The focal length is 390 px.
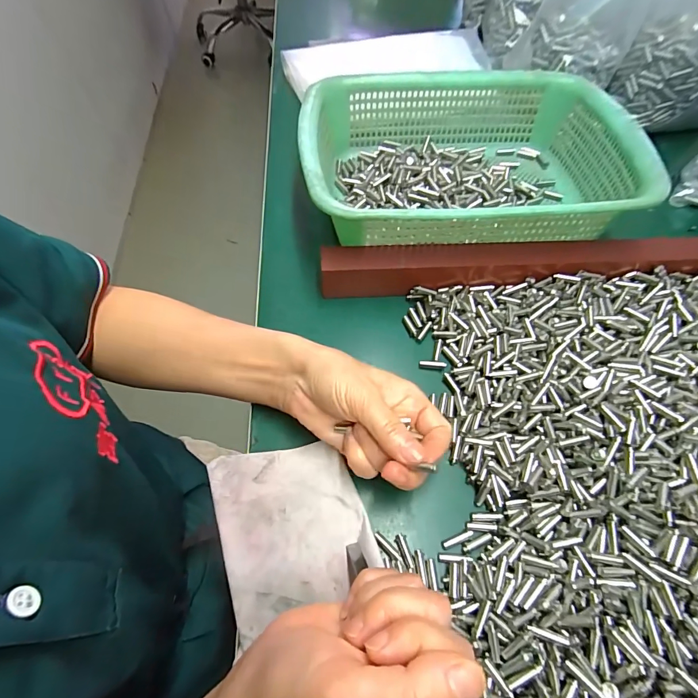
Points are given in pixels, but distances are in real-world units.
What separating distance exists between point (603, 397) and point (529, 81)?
1.144ft

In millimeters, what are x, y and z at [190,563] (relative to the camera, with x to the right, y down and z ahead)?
(-133, 182, 323)

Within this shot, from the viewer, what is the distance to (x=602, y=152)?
38.7 centimetres

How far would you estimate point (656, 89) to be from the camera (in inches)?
17.63

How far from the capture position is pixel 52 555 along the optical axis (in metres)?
0.149

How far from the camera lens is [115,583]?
181 mm

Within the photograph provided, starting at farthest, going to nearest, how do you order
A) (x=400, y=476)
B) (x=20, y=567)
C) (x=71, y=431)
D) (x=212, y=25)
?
(x=212, y=25) > (x=400, y=476) > (x=71, y=431) > (x=20, y=567)

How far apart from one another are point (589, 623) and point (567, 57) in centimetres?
55.2

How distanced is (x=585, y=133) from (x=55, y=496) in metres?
0.524

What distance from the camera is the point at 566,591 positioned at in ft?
0.700

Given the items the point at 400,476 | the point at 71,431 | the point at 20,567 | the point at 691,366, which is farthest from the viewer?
the point at 691,366

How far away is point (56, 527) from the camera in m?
0.154

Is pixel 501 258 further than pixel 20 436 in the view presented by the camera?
Yes

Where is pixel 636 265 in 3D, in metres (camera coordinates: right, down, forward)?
(0.256, -0.073, 0.337)

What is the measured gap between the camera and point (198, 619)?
0.307 m

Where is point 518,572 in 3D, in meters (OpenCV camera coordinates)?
(0.103, 0.136, 0.221)

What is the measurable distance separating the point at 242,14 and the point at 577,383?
261.9 cm

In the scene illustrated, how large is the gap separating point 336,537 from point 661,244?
0.370 m

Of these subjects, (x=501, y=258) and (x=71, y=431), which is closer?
(x=71, y=431)

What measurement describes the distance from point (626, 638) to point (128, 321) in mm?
374

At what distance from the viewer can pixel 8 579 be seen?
0.132 meters

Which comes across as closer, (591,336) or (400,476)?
(400,476)

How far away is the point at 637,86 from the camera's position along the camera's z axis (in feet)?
1.502
